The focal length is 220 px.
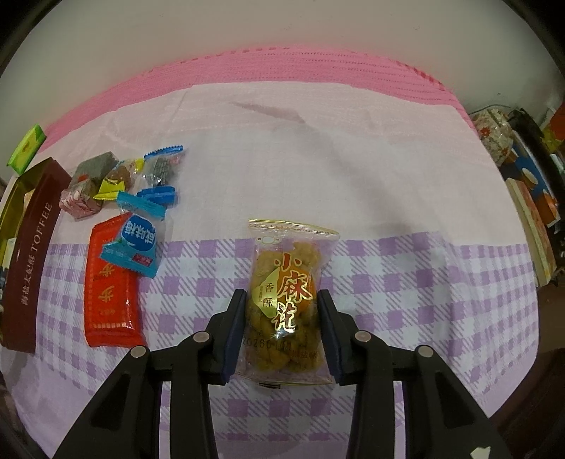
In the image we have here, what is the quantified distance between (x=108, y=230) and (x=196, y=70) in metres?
0.313

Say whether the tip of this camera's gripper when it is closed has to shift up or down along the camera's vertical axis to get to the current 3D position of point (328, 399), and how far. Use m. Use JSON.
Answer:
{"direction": "down", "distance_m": 0.062}

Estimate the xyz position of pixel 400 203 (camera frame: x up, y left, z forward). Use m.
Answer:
(0.030, -0.096, 0.156)

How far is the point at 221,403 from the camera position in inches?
4.11

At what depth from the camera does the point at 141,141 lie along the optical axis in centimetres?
19.5

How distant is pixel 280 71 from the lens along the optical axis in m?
0.257

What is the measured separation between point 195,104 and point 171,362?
27.2 centimetres

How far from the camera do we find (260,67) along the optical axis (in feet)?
0.864

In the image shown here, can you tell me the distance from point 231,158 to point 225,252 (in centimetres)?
8.7

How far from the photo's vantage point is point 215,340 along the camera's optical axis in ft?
0.250

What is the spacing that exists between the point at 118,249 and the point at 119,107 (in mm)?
318

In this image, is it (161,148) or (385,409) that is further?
(161,148)

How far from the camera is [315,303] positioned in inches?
4.18

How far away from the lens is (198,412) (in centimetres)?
4.3

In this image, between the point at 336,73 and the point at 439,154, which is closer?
the point at 439,154

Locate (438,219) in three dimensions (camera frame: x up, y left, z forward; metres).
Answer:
(0.018, -0.140, 0.156)

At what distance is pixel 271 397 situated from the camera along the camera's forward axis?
10.8cm

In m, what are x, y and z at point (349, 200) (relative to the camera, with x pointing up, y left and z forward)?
(0.031, -0.052, 0.160)

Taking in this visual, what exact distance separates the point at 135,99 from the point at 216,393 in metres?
0.413

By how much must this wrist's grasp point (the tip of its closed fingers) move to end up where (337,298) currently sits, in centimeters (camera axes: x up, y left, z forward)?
(0.0, -3.5, 0.4)

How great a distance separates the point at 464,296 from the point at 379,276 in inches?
2.78

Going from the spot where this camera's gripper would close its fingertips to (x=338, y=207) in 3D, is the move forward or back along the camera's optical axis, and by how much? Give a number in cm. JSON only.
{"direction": "forward", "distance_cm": 2.9}

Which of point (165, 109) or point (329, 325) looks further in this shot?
point (165, 109)

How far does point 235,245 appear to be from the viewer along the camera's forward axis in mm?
145

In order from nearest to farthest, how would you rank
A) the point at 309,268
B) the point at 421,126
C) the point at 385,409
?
the point at 385,409, the point at 309,268, the point at 421,126

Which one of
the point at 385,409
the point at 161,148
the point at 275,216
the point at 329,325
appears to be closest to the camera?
the point at 385,409

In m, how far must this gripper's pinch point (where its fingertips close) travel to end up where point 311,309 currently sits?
0.029
